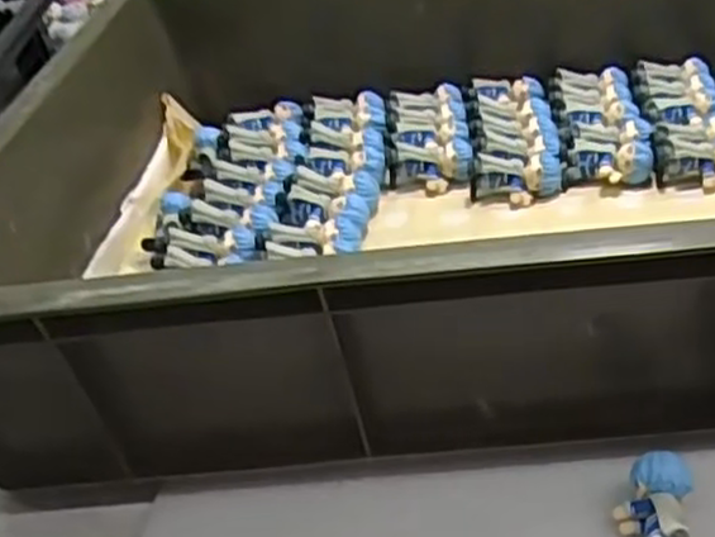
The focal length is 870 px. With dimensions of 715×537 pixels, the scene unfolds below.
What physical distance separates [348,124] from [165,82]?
0.492 feet

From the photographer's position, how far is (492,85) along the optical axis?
705 millimetres

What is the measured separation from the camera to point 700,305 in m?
0.46

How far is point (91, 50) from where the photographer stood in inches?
25.44

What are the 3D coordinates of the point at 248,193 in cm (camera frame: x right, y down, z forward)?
(-6.9, -4.8, 63.9)

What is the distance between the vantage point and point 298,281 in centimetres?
36.5

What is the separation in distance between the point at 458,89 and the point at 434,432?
364 millimetres

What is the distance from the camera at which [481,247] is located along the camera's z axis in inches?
14.00

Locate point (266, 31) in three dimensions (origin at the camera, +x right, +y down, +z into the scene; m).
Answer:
(-0.064, -0.183, 0.757)

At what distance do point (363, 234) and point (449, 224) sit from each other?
0.06 meters

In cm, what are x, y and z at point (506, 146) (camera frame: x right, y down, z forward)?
(10.8, -8.5, 62.6)

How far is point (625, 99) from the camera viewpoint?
2.119 feet

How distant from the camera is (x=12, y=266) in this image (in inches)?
20.06

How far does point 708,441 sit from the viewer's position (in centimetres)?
38.4

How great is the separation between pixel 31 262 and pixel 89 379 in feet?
0.44

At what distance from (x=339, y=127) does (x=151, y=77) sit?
14.9cm

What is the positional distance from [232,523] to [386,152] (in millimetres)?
312

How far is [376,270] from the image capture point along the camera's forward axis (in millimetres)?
361
